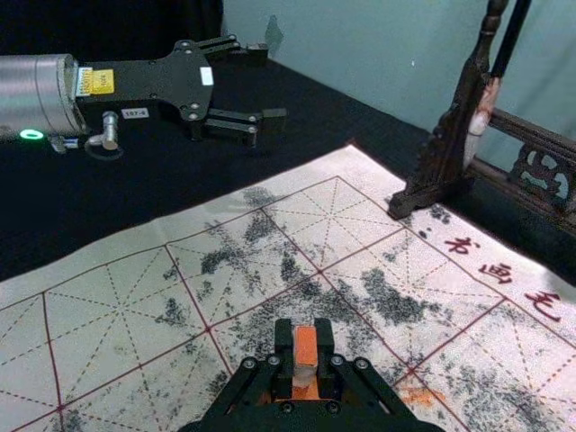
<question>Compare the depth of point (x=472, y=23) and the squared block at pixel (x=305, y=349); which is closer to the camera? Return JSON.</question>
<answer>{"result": "squared block at pixel (x=305, y=349)"}</answer>
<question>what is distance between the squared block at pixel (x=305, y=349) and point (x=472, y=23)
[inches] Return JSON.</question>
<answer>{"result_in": 14.9}</answer>
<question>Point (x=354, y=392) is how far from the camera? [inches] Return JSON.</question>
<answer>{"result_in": 5.1}</answer>
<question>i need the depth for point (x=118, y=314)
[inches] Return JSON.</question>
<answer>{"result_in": 10.3}</answer>
